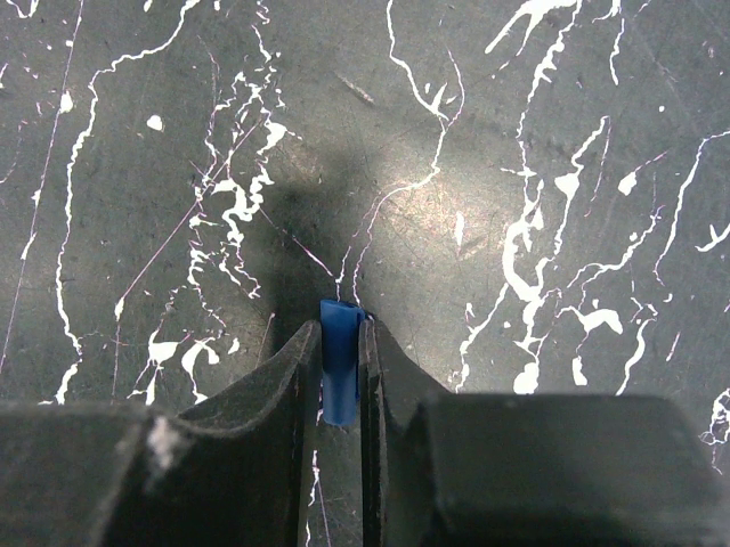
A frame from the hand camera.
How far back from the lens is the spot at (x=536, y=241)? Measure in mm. about 152 mm
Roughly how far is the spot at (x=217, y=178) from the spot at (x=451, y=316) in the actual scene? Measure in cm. about 8.9 cm
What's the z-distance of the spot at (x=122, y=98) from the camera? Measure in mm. about 136 mm
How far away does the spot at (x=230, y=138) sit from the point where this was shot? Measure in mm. about 140 mm
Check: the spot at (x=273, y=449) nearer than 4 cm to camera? nope
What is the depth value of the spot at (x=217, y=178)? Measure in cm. about 14.2 cm
